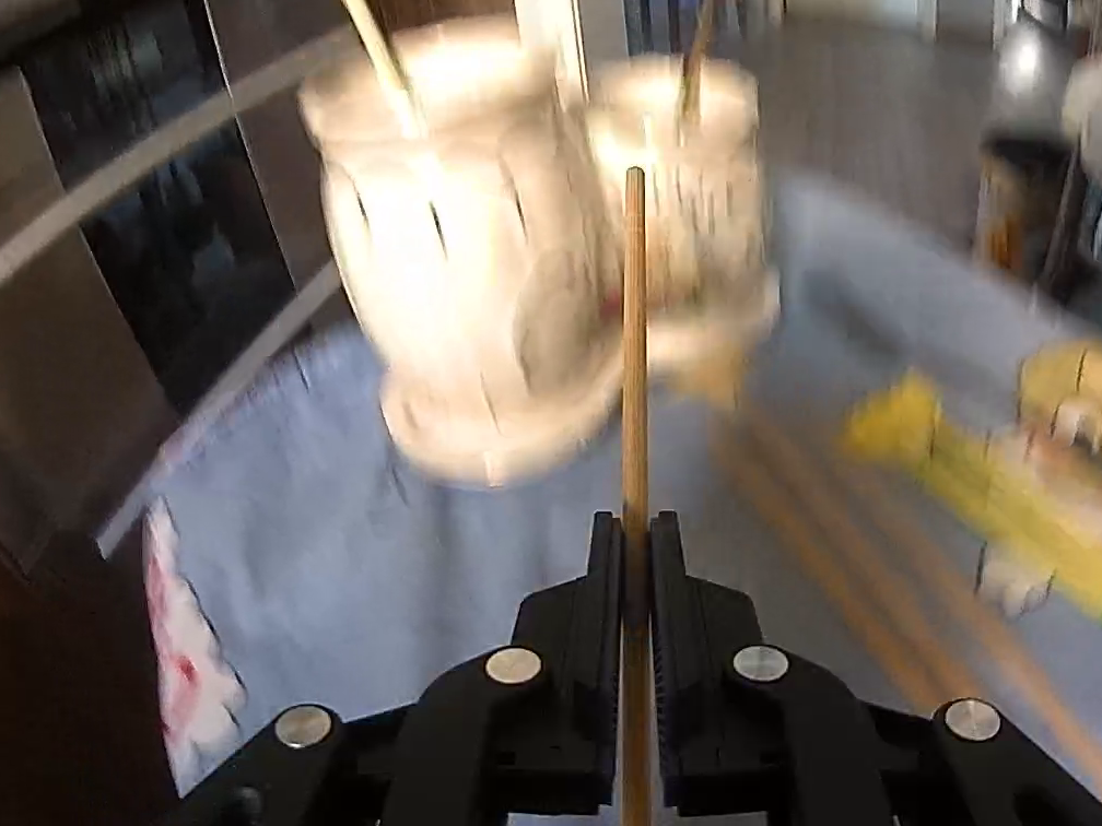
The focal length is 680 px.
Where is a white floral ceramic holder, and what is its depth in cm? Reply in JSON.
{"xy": [470, 236], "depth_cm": 18.6}
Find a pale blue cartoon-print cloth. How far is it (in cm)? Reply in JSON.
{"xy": [342, 576], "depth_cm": 21.8}
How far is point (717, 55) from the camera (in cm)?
265.9
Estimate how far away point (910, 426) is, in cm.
25.9
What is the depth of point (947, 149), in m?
1.778
